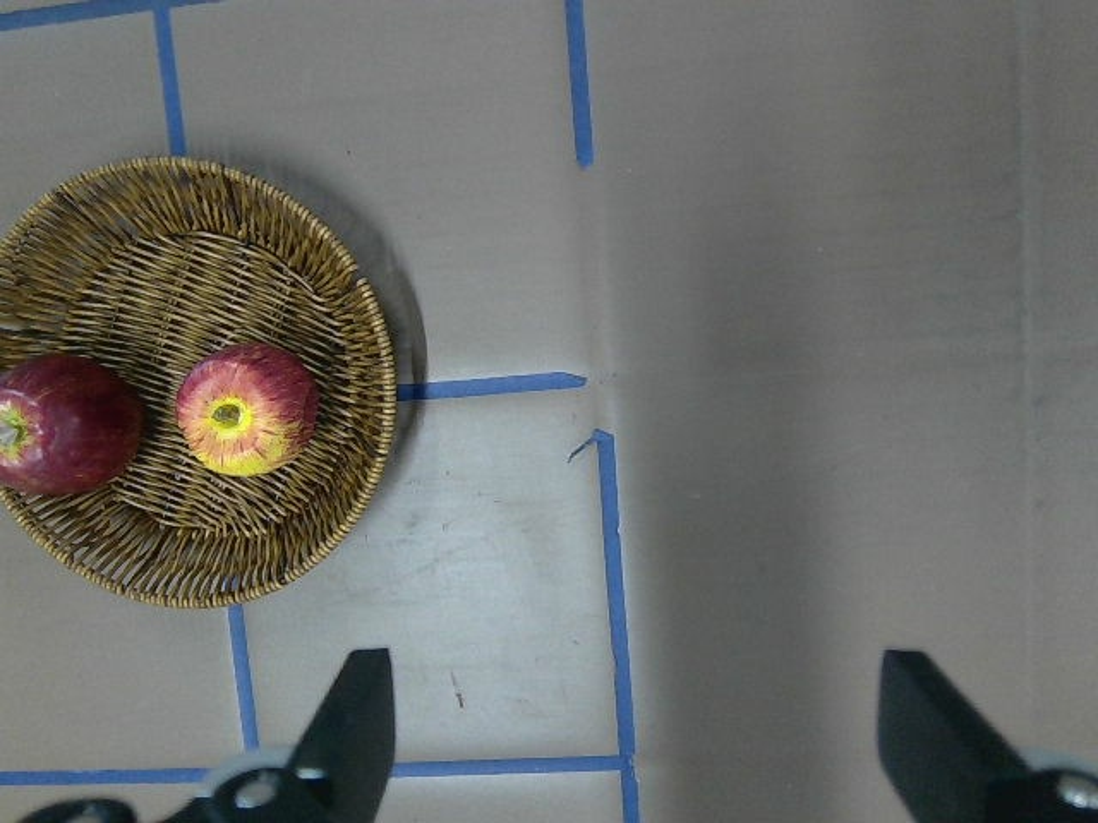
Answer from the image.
Question: Where would you grab the basket @ x=150, y=264, its right or left side, to pull it out toward the nearest side edge of the image? Return JSON.
Answer: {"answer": "left"}

Question: If air were blown at the basket @ x=150, y=264 from the photo's middle outward, which way would the basket @ x=150, y=264 be pushed, left or right? Return JSON.
Answer: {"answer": "left"}

Question: For a person standing where the camera is and facing the same way, which hand, right or left, is farther from the apple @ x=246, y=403? Return JSON.
Answer: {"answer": "right"}

